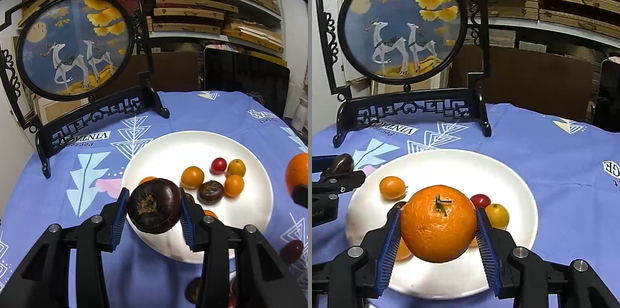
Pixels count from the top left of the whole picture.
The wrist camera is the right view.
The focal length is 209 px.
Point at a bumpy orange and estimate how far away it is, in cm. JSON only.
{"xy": [438, 222], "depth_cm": 9.8}
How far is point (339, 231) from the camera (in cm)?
27.2
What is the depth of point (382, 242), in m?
0.082
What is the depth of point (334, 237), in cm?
26.2
